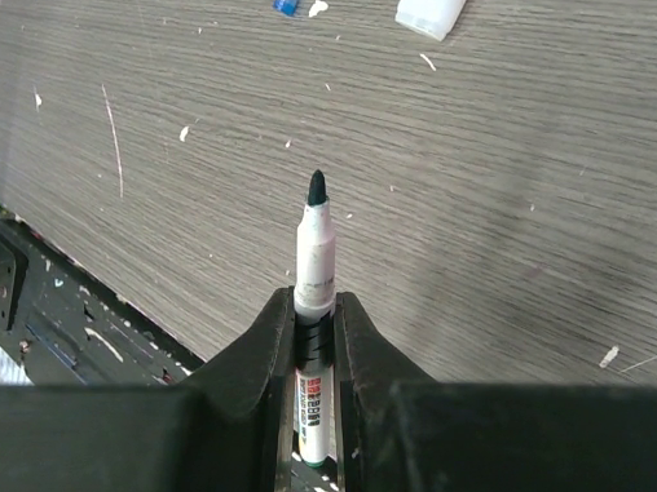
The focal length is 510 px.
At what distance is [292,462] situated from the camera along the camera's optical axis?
9.65 inches

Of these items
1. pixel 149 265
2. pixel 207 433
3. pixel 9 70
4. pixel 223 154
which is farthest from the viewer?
pixel 9 70

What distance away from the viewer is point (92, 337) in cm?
35.2

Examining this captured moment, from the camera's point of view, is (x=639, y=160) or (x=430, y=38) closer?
(x=639, y=160)

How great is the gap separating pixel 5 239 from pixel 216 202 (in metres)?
0.263

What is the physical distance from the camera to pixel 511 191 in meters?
0.181

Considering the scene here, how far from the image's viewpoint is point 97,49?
342 mm

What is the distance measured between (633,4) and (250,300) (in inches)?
7.83

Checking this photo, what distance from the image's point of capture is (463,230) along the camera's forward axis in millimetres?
192

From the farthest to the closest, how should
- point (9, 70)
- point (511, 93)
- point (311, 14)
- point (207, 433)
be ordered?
point (9, 70), point (311, 14), point (511, 93), point (207, 433)

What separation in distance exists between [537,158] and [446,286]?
57 millimetres

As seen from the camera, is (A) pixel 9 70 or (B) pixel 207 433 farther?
(A) pixel 9 70

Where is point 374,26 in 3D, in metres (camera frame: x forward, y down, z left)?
(0.212, -0.092, -0.019)

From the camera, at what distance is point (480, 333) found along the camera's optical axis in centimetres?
18.9

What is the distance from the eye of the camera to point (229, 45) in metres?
0.264

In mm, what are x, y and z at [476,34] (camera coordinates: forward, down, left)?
(186, -78, -55)

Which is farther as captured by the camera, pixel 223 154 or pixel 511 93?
pixel 223 154

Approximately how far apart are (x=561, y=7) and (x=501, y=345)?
0.389 feet

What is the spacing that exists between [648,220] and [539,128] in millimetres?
45

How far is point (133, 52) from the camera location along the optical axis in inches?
12.46

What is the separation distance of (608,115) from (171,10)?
0.244 metres

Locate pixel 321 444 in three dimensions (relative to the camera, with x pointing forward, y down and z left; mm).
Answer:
(148, 58, 2)

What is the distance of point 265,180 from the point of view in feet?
0.825
